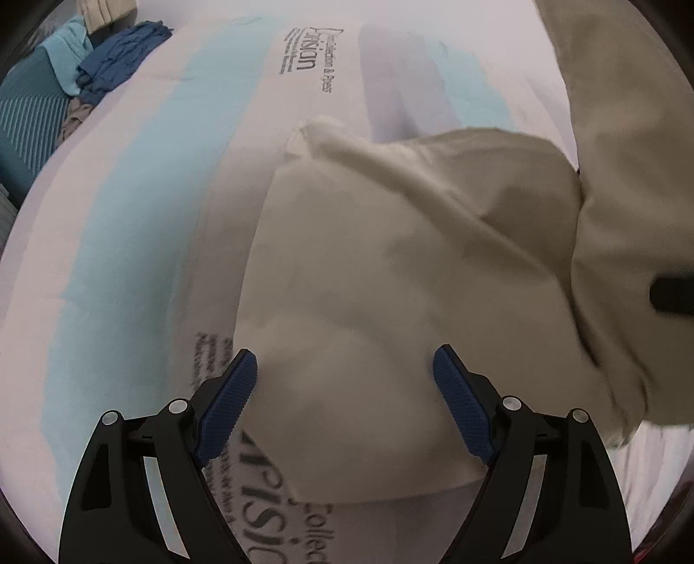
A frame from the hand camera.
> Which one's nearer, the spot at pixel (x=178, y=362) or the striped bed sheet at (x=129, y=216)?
The spot at pixel (x=178, y=362).
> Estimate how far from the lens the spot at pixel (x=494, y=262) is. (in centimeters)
Approx. 17.1 centimeters.
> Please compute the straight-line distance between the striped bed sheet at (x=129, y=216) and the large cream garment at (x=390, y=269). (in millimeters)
Approx. 230 millimeters.
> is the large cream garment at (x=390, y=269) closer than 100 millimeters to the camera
No.
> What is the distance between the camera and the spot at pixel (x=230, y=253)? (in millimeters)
Approx. 181 millimeters.
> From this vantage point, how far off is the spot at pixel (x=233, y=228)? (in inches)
Approx. 7.4 inches.
